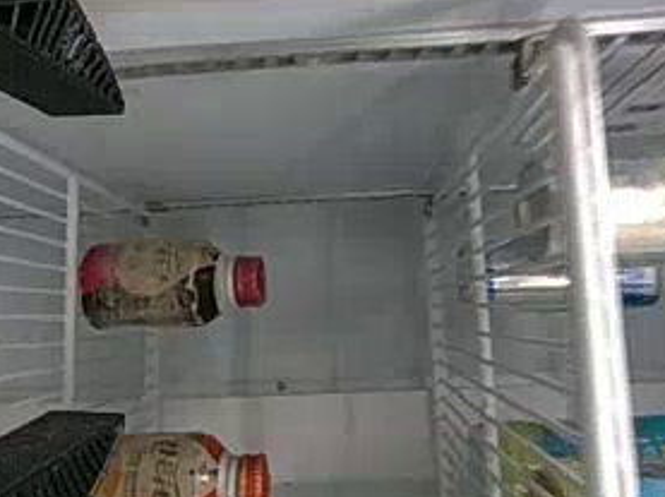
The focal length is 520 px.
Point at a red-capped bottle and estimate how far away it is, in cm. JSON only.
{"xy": [164, 282], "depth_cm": 35.9}
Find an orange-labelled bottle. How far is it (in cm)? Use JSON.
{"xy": [174, 483], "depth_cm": 34.4}
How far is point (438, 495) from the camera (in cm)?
49.1
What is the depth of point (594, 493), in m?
0.17
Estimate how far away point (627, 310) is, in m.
0.52
